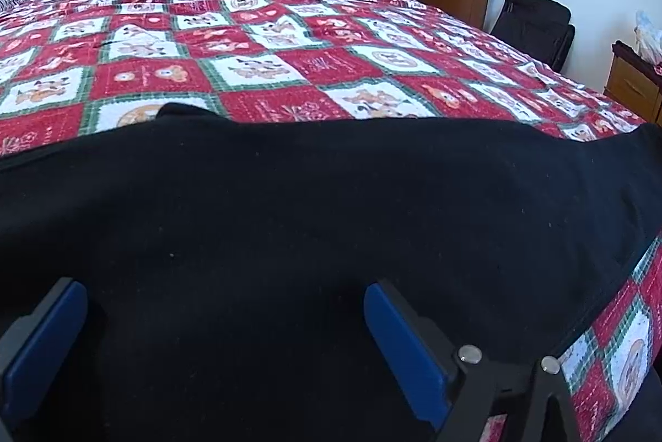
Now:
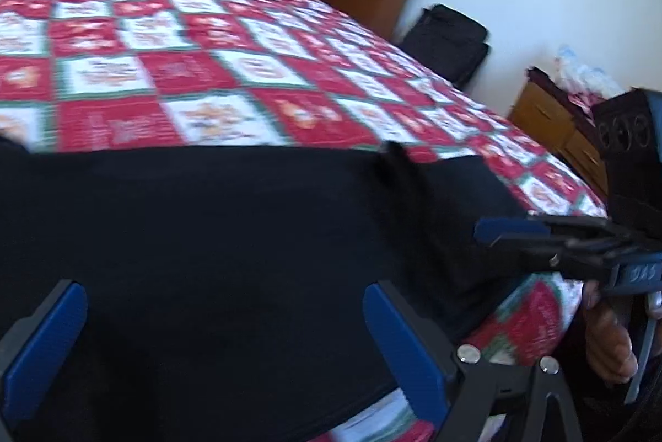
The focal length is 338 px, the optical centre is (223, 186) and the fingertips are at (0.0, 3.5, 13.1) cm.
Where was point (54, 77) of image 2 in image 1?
[205, 73]
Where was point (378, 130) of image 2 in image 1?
[511, 109]
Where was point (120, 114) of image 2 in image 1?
[287, 101]
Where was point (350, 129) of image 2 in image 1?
[490, 108]
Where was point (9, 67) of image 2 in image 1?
[151, 66]
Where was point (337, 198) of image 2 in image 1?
[513, 165]
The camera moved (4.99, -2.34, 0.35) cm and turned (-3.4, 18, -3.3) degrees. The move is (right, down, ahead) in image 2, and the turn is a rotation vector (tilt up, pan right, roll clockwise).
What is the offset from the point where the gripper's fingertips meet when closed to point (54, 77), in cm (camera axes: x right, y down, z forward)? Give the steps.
Same point in image 1: (205, 73)
Lens distortion: too large to triangulate
Depth by eye ≈ 25.3 cm
Right of the camera ≈ -14.4 cm
Down from the camera ≈ -9.3 cm
Offset = (right, down, depth) - fingertips = (-14.4, -9.3, 25.3) - (0.0, 3.5, 13.1) = (-14.4, -12.8, 12.2) cm
If I closed now, would that point be between the fingertips? no
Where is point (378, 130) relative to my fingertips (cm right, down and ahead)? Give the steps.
Same point in image 1: (511, 109)
Lens distortion: too large to triangulate
Depth by eye ≈ 31.5 cm
Right of the camera ≈ 15.9 cm
Down from the camera ≈ -5.7 cm
Offset = (right, down, depth) - fingertips = (15.9, -5.7, 31.5) - (0.0, 3.5, 13.1) = (15.9, -9.2, 18.4) cm
If I closed now, would that point be between the fingertips? no
